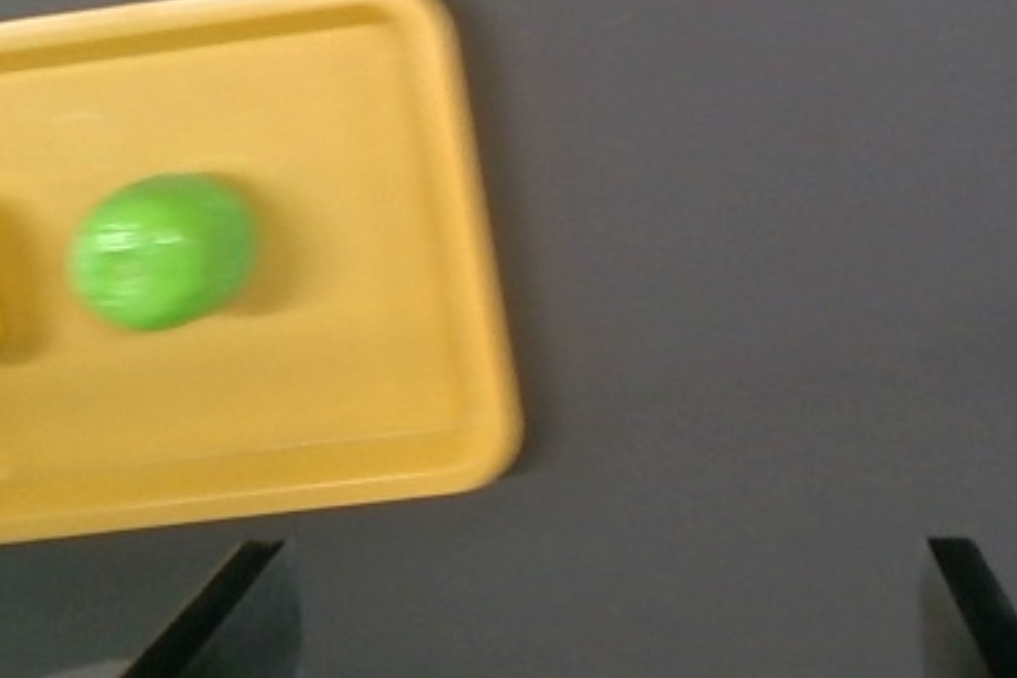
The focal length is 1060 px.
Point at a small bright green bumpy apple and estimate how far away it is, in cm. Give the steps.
Location: (162, 255)
Endpoints: (164, 176), (164, 326)
Span in pixels = 326 − 176 = 150 px
Physical span ≈ 7.4 cm
Distance from the camera = focal length × physical span ÷ span in pixels = 1060 × 7.4 ÷ 150 = 52.3 cm
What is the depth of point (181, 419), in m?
0.561
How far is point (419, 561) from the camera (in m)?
0.578
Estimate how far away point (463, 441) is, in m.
0.544
